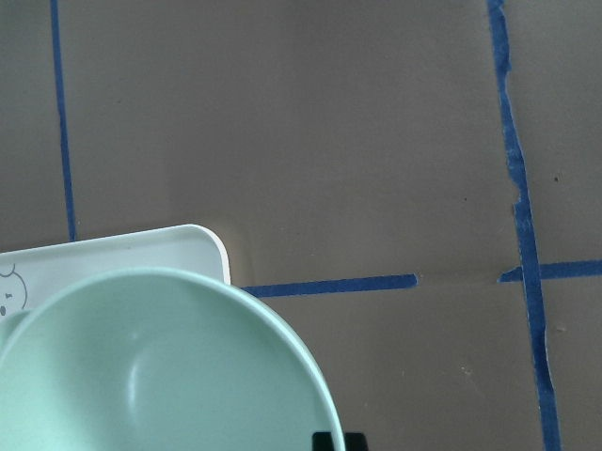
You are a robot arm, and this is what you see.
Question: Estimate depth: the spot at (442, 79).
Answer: about 30.1 centimeters

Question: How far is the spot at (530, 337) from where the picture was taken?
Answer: about 27.9 centimeters

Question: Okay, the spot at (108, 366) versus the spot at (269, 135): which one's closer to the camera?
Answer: the spot at (108, 366)

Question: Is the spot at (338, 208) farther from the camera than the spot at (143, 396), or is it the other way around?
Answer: the spot at (338, 208)

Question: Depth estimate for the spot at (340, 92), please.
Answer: about 32.9 centimeters

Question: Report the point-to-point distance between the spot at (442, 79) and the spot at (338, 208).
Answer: about 11.6 centimeters

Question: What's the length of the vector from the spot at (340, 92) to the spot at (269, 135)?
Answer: about 6.6 centimeters

